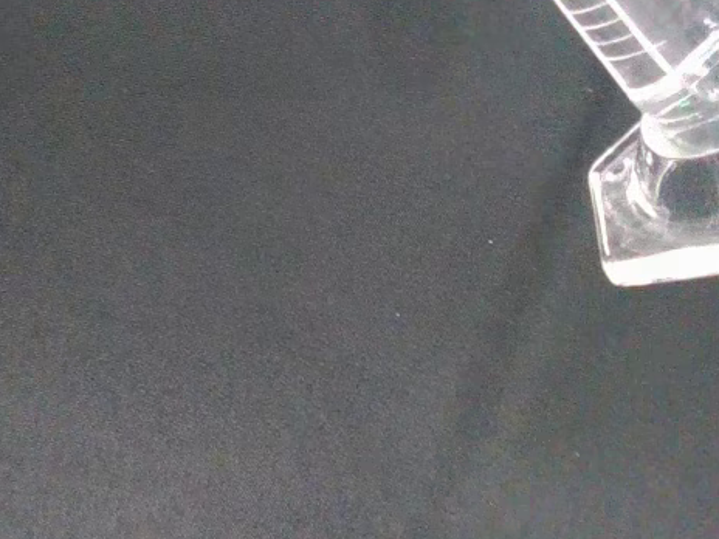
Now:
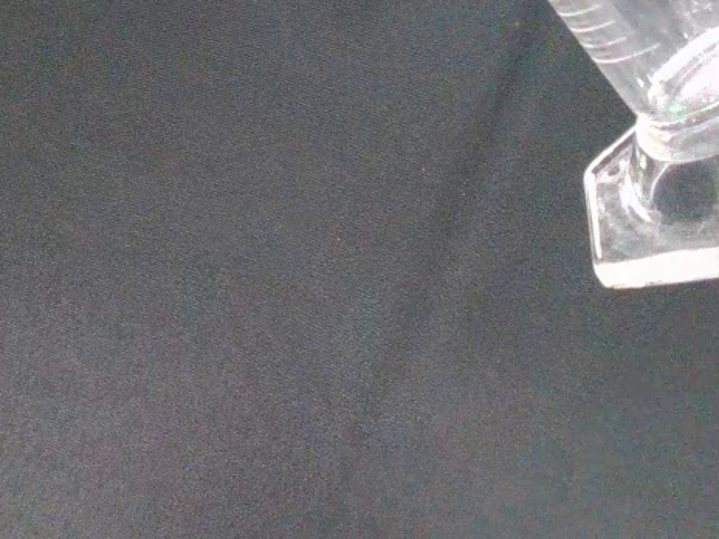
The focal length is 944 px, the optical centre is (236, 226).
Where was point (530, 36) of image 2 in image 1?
[605, 103]
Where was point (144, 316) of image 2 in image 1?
[188, 393]
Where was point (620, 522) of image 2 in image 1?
out of view
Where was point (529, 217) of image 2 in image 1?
[608, 297]
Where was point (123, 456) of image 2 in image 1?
out of view
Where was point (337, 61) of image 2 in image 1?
[395, 126]
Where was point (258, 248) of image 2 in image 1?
[310, 322]
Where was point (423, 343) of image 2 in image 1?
[492, 431]
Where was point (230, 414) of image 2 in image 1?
[278, 503]
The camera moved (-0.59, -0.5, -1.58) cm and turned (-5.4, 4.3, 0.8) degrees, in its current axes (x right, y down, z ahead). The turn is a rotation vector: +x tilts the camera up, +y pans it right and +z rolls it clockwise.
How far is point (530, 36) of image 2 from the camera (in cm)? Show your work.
Same point in image 1: (605, 103)
Lens distortion: small
Without the rotation = (605, 103) rotated by (5.4, -4.3, -0.8) degrees = (529, 11)
Disparity in y = 11 - 36 = -25 px
Pixels from centre = 11 - 226 = -215 px
Depth = (focal length * move down - pixels from centre * move ahead) / disparity = (944 * (-0.5) - (-215) * (-1.58)) / (-25) = (-472 - 339.7) / (-25) = -811.7 / (-25) = 32.5 cm
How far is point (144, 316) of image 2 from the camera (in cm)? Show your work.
Same point in image 1: (188, 393)
Lens distortion: small
Without the rotation = (188, 393) rotated by (5.4, -4.3, -0.8) degrees = (119, 304)
Disparity in x = 119 - 144 = -25 px
Pixels from centre = 119 - 236 = -117 px
Depth = (focal length * move right - pixels from centre * move ahead) / disparity = (944 * (-0.59) - (-117) * (-1.58)) / (-25) = (-556.96 - 184.86) / (-25) = -741.82 / (-25) = 29.7 cm
